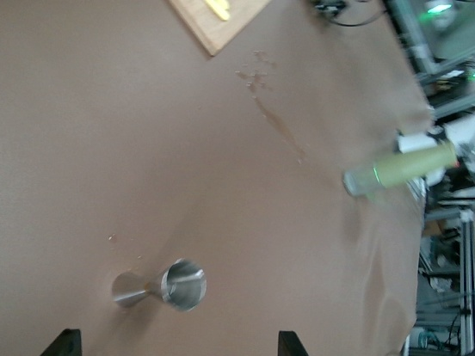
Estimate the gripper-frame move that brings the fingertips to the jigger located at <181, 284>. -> Left 11 millimetres, down 25 millimetres, forward 161 millimetres
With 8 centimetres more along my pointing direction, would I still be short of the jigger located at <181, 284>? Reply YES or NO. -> YES
